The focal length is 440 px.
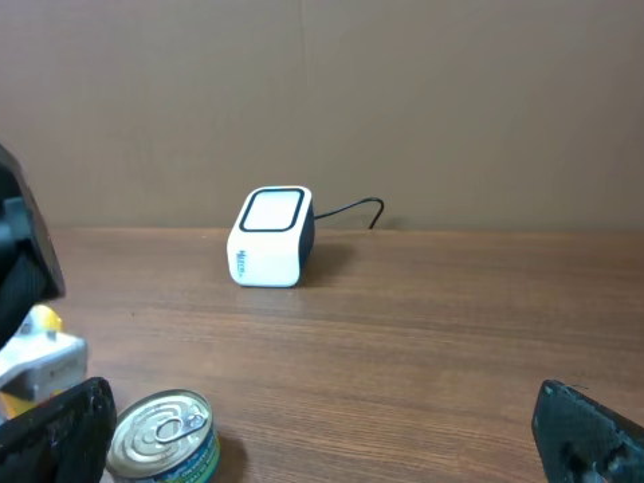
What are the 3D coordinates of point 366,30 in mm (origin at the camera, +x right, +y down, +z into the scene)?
(57, -268, 549)

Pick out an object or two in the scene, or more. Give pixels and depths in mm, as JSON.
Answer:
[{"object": "tin can", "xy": [168, 436], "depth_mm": 296}, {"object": "scanner", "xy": [271, 255], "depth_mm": 505}]

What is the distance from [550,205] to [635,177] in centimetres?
10.1

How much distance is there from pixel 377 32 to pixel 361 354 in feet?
1.308

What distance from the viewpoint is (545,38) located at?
0.503 metres

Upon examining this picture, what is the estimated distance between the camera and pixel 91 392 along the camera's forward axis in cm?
8.7

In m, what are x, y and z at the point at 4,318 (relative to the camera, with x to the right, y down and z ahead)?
(-0.129, 0.031, 0.176)

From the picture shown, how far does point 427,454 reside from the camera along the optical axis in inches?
11.61

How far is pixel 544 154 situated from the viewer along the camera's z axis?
1.833 ft

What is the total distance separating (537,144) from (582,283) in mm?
196

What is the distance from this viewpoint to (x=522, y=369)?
0.357 meters

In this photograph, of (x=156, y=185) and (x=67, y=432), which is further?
(x=156, y=185)

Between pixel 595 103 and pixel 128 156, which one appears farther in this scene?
pixel 128 156

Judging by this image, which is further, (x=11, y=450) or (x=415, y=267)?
(x=415, y=267)

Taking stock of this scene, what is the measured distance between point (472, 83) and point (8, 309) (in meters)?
0.538

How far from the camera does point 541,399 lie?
0.092 meters

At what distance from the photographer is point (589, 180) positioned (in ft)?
1.829

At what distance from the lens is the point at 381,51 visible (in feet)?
1.825
